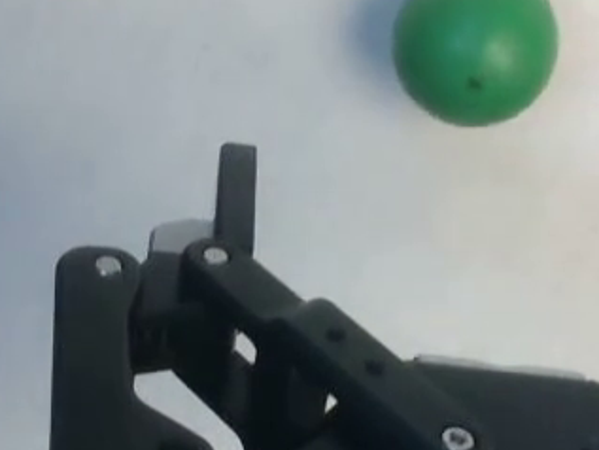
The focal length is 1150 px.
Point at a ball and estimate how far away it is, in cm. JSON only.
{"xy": [473, 40], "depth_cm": 29.3}
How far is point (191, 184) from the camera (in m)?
0.362
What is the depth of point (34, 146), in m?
0.355
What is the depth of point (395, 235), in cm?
37.3
